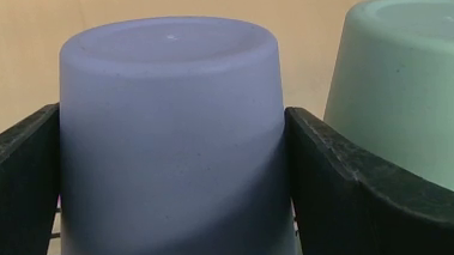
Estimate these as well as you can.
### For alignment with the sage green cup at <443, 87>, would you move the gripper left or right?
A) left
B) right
B

